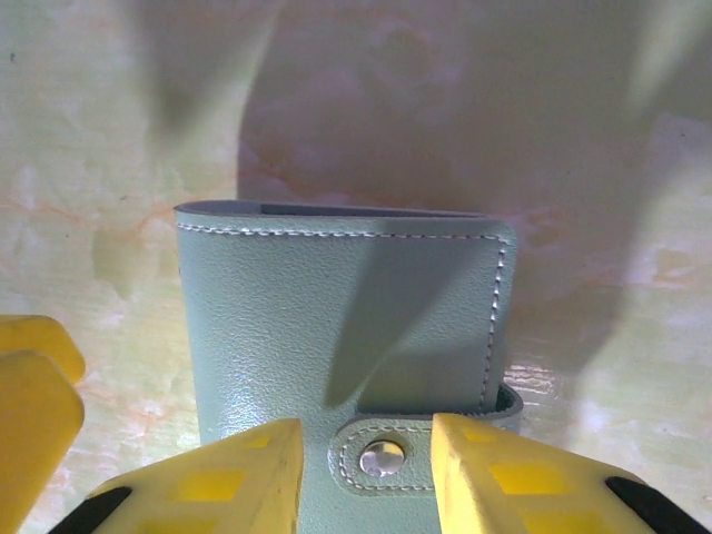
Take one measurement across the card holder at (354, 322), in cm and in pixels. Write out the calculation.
Real span ~ 7.0 cm
Edges: (193, 370), (503, 360)
Span in the image = sqrt((503 - 193)**2 + (370 - 360)**2) = 310 px
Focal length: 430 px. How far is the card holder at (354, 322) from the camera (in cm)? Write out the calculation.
Distance from the camera = focal length * real span / span in the image = 430 * 7.0 / 310 = 9.7 cm
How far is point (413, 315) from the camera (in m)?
0.091
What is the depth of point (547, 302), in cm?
10.5
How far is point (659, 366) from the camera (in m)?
0.105
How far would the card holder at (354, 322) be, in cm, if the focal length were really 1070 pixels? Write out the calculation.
Distance from the camera = focal length * real span / span in the image = 1070 * 7.0 / 310 = 24.2 cm
